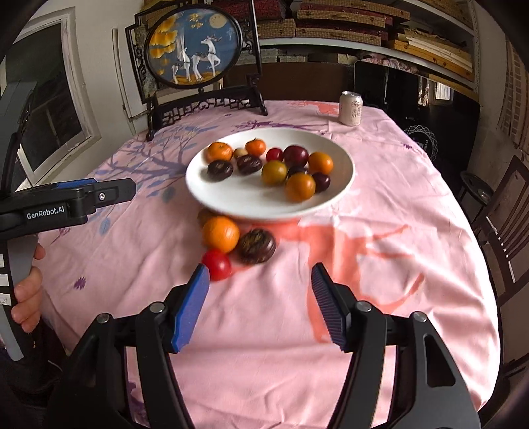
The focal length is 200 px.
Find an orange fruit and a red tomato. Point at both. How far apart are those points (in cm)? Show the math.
Orange fruit: pixel (221, 234), depth: about 20.0 cm
Red tomato: pixel (217, 262), depth: about 18.8 cm
Gap across the image: about 2.6 cm
Depth gap = 20.0 - 18.8 = 1.2 cm
Straight-line distance = sqrt(gap across the image^2 + depth gap^2) = sqrt(2.6^2 + 1.2^2) = 2.9 cm
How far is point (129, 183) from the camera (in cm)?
13.9
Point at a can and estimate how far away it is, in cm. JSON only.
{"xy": [351, 103], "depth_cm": 43.2}
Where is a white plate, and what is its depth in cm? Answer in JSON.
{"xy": [241, 197], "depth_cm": 28.2}
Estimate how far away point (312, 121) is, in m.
0.49
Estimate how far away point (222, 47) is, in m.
0.46
